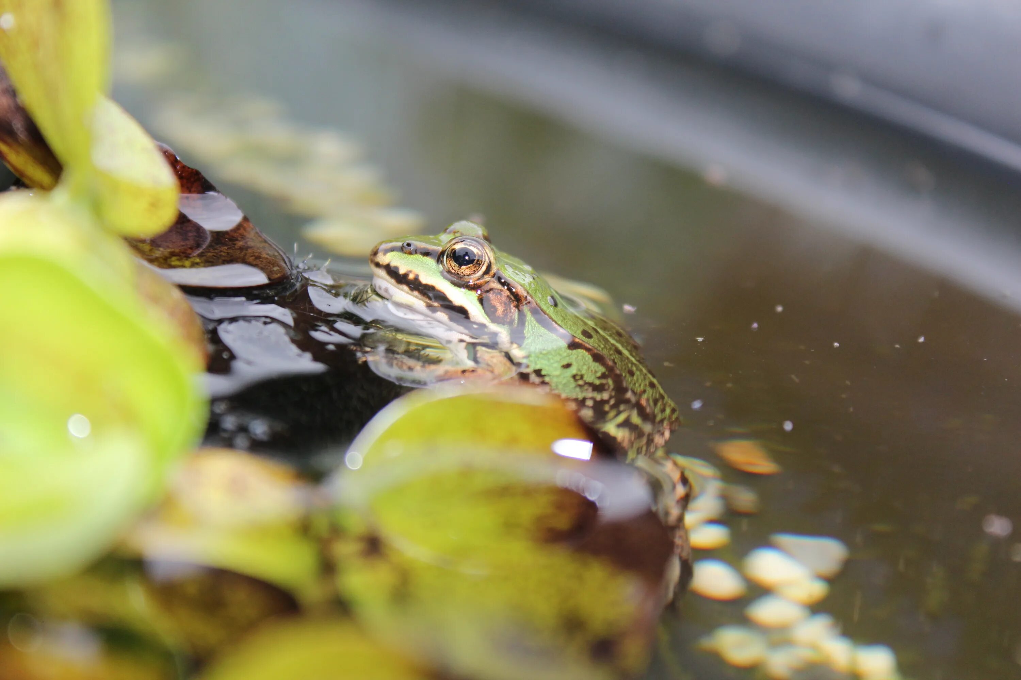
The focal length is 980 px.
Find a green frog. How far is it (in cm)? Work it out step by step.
Location: (523, 343)
Opposite edges: (376, 246), (685, 478)
Apparent span = sqrt((685 - 376)**2 + (478 - 246)**2) = 386 px
True span ~ 5.6 cm
Depth = focal length * true span / apparent span = 980 * 5.6 / 386 = 14.2 cm
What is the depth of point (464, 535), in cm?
8.0
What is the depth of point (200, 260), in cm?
11.0
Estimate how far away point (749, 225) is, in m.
0.184
